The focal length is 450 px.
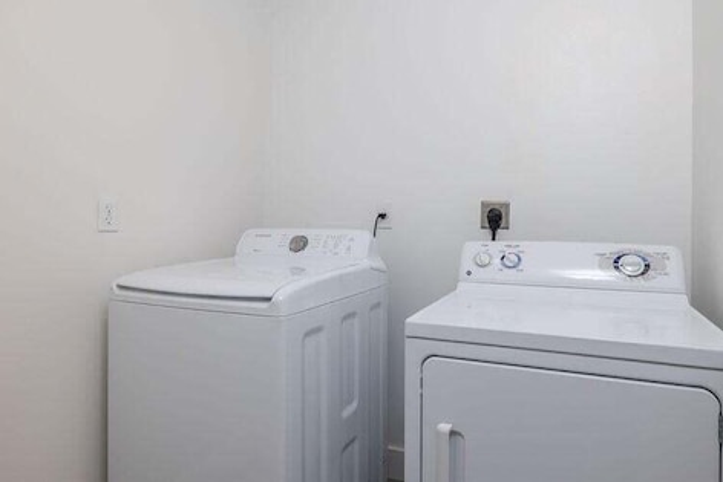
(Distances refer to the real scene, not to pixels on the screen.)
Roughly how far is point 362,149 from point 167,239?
86cm

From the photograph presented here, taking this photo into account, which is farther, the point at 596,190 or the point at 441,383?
the point at 596,190

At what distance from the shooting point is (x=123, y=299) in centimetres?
141

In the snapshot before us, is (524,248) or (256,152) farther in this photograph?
(256,152)

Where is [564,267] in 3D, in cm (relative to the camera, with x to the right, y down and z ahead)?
(64, 8, 138)

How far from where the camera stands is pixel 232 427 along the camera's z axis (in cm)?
123

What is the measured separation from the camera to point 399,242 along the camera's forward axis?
193 cm

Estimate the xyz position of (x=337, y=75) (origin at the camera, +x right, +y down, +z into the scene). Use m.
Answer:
(-0.10, -0.76, 2.03)

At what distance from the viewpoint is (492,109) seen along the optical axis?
5.74ft

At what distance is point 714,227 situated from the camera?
4.27ft

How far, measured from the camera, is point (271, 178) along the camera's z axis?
2.21 m

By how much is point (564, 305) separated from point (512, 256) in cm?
24

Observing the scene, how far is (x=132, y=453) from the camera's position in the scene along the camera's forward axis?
141cm

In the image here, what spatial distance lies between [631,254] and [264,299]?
3.56 feet

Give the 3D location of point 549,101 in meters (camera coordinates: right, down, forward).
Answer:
(0.72, -0.54, 1.66)

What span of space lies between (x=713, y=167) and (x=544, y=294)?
640 mm

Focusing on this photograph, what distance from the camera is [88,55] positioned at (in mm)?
1434

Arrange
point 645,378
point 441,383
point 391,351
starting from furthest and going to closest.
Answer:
point 391,351 → point 441,383 → point 645,378

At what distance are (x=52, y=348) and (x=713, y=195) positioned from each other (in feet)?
6.60

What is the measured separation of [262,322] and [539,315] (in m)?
0.71

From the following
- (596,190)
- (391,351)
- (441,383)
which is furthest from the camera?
(391,351)

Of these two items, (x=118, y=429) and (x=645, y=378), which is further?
(x=118, y=429)

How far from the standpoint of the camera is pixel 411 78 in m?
1.88
